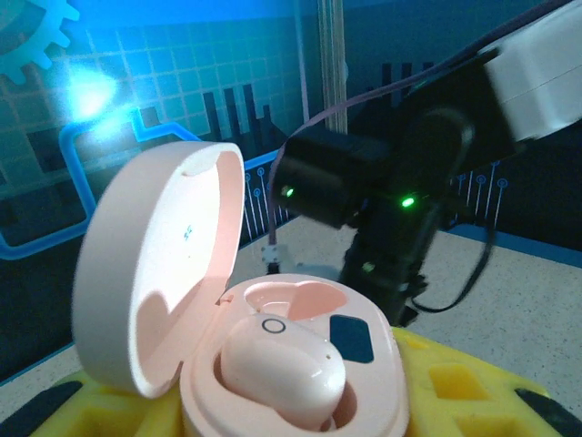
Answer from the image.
Query: Range to the point at (506, 326)? Reply in plain English.
Result: It's roughly 45.0 cm from the lens.
Query: Which one is closer to the lens, the point at (219, 126) or the pink charging case seen at (118, 282), in this image? Reply in plain English.
Result: Going with the pink charging case seen at (118, 282).
Query: Distance of the point at (352, 287) from the lens? Reply in plain English.
Result: About 26.5 cm from the camera.
Query: The point at (95, 62) nearer to the lens than the point at (254, 34)? Reply YES or NO.
Result: YES
Query: Estimate how far from the lens the point at (74, 382) is. Reply in plain English.
Result: Somewhere near 6.1 cm.
